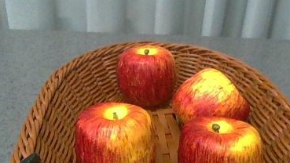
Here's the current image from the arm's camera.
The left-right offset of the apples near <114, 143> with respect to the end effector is 2.8 cm to the left.
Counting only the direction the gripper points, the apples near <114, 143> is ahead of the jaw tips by 10.3 cm.
